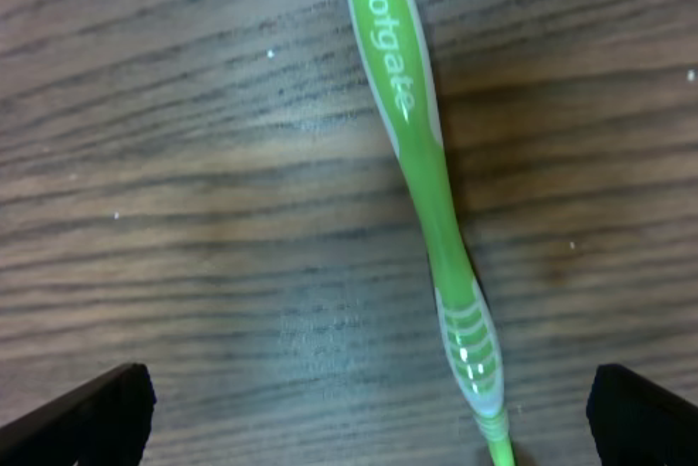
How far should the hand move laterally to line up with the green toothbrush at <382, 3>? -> Right by 4 mm
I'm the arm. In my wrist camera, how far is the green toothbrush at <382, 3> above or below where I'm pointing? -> Up by 73 mm
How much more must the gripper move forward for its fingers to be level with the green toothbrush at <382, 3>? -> Approximately 28 mm
